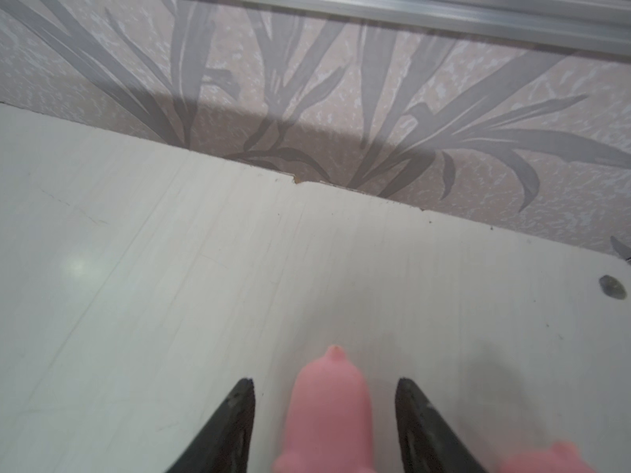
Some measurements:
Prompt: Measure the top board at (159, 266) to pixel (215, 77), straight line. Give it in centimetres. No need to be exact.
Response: The distance is about 30 cm.

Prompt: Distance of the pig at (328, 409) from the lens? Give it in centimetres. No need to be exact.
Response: The pig at (328, 409) sits about 9 cm away.

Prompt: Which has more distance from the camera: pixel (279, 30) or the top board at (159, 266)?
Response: Pixel (279, 30), I'd say.

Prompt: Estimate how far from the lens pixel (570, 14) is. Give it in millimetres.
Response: Roughly 211 mm.

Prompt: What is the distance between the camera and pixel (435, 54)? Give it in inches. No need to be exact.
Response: About 11 in.

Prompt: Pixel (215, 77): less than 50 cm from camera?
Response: Yes.

